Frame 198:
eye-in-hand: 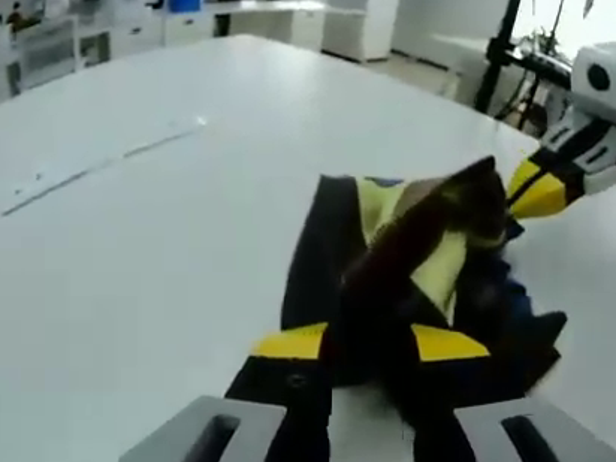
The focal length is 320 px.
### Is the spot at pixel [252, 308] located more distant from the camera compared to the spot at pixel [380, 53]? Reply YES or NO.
NO

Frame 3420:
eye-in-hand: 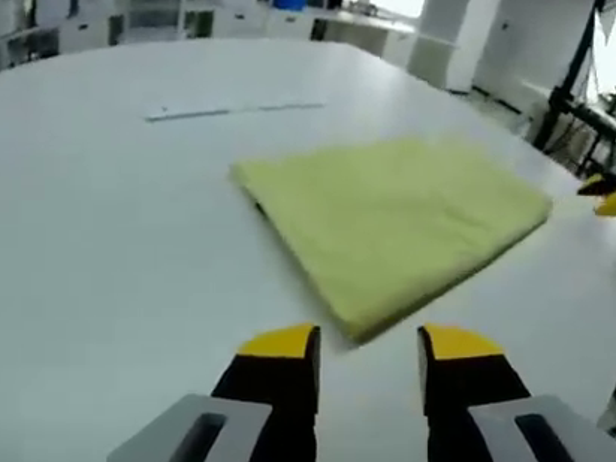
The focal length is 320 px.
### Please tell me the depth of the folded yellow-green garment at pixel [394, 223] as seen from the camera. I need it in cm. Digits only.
29.9

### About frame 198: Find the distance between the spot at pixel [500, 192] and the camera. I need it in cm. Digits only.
17.2

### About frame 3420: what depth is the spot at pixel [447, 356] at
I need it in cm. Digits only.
8.4

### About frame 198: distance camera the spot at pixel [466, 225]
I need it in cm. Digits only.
15.5

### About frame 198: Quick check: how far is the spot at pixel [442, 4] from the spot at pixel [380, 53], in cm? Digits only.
123.8

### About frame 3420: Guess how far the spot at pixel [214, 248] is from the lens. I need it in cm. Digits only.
25.5

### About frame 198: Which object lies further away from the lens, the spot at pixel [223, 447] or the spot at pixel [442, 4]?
spot at pixel [442, 4]

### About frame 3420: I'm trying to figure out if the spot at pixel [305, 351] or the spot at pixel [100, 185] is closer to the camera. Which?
spot at pixel [305, 351]

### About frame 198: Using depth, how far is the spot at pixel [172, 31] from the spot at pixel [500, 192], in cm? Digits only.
236.4

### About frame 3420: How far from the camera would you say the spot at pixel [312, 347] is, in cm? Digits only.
9.7

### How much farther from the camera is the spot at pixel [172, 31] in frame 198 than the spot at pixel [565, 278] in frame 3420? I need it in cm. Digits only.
150.8

